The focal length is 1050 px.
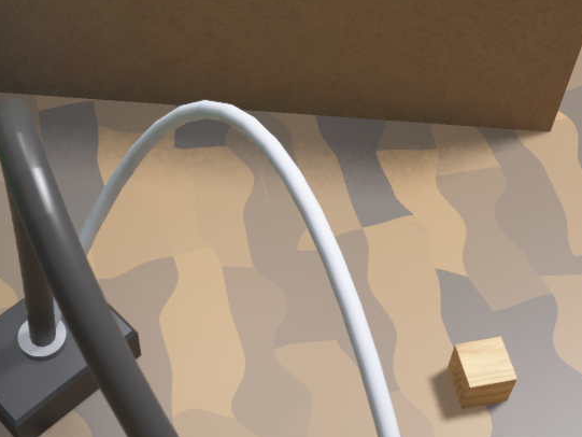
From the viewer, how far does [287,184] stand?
390 mm

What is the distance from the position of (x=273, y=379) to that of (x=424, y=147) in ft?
0.584

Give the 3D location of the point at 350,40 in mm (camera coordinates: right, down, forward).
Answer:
(33, -99, 585)

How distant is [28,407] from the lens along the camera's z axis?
488 millimetres

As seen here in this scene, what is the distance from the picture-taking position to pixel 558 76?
598 millimetres

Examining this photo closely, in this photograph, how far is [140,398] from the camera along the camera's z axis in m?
0.290

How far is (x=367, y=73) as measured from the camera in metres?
0.605

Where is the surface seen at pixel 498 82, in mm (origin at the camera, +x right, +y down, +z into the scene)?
(119, -78, 605)

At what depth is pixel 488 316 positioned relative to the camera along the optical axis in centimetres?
55.9

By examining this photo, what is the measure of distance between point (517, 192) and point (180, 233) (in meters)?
0.196

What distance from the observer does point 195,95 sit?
2.065 feet

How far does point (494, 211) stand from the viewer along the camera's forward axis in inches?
23.63

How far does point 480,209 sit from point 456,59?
0.086 metres

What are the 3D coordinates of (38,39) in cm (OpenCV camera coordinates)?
(-14.6, -10.4, 59.9)

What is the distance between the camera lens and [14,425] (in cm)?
48.4
